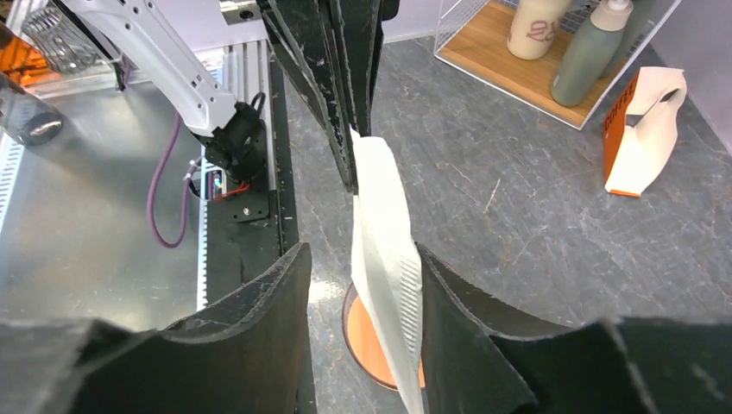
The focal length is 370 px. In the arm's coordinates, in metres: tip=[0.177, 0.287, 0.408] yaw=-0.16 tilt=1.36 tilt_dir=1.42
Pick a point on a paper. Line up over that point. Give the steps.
Paper: pixel (385, 256)
Where the gripper would land: (374, 339)
Error right in the image: about 0.010 m
Error up in the image: about -0.008 m, after correcting for the viewing angle (in raw pixels, the point is above the landing spot)
Image right, in the arm's axes = (cos(yaw), sin(yaw)) = (cos(-0.16), sin(-0.16)) = (0.987, -0.159)
Image up, in the arm's axes = (-sin(yaw), cos(yaw)) = (0.159, 0.987)
Move = error right * image right + error up * image up = 0.010 * (0.987, -0.159) + (-0.008) * (0.159, 0.987) = (0.009, -0.009) m
New position = tip + move = (0.177, 0.287) + (0.009, -0.009) = (0.186, 0.278) m
Length of the move = sqrt(0.009^2 + (-0.009)^2) = 0.013 m
Lined up already (within 0.02 m)? 0.013 < 0.02, so yes
